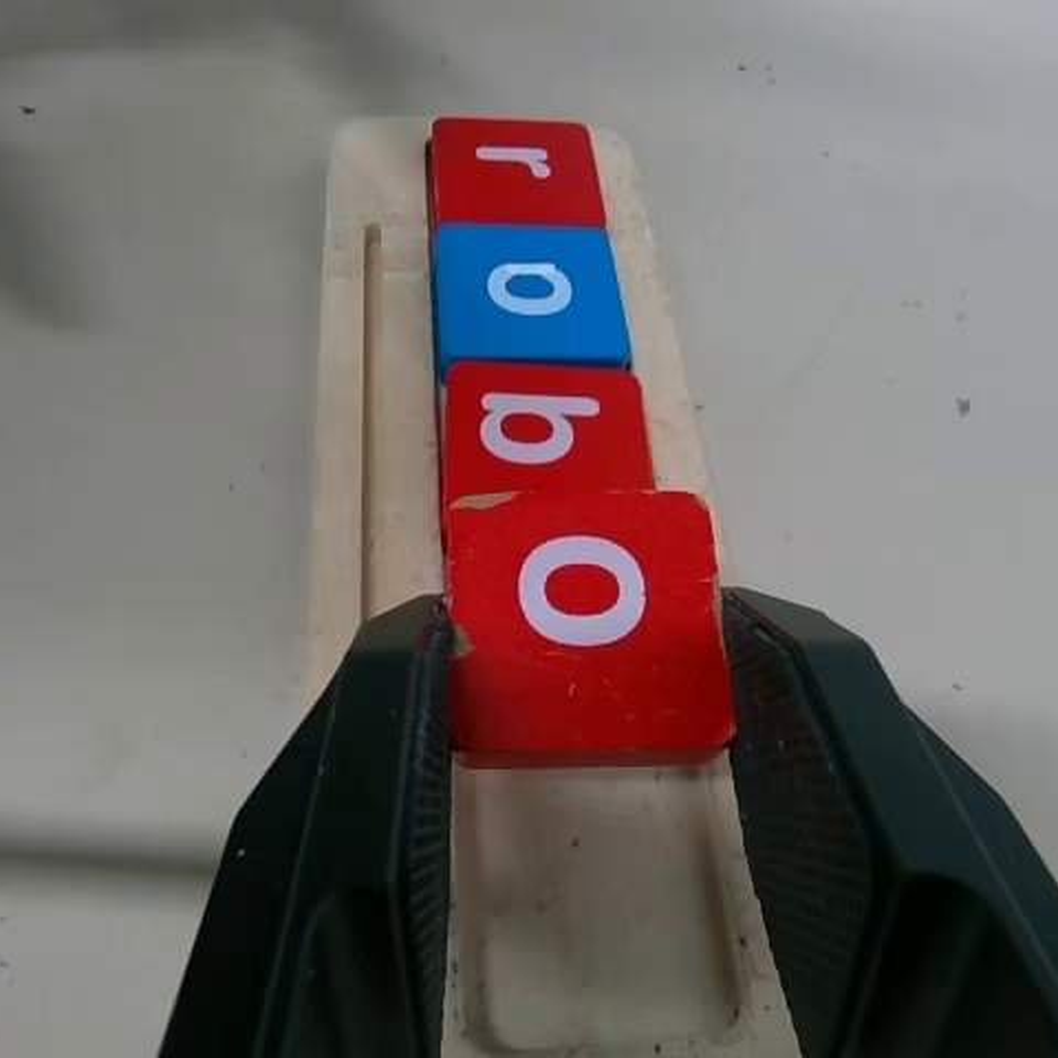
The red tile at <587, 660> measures 2.9 cm across.
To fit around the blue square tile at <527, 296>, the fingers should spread 3.2 cm.
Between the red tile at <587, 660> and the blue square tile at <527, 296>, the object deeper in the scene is the blue square tile.
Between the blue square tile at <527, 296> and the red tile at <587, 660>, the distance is 7.5 cm.
